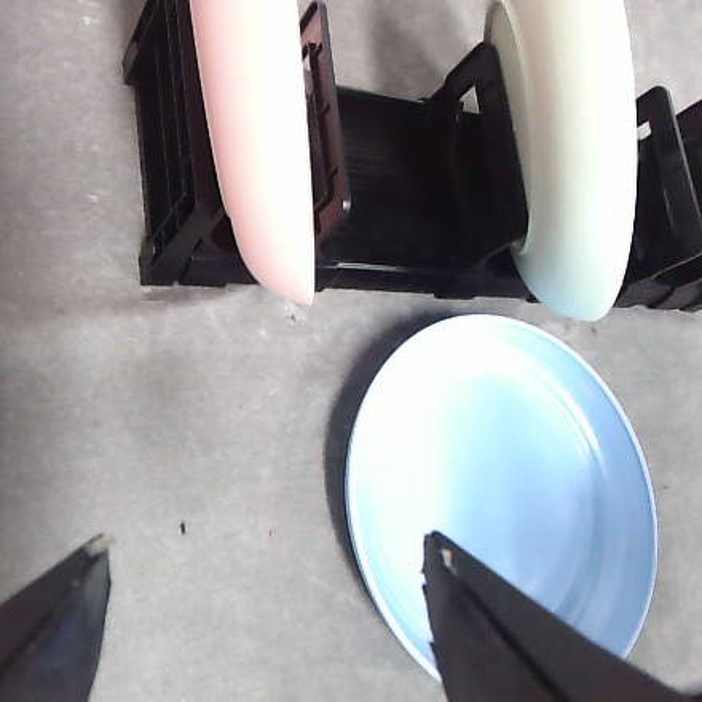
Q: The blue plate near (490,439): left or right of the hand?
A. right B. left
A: A
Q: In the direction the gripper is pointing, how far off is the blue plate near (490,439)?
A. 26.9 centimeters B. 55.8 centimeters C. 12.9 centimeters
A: A
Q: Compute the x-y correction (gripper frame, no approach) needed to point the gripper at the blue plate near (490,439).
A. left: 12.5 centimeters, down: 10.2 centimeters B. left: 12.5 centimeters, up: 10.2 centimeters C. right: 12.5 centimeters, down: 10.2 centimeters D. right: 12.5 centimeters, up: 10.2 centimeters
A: C
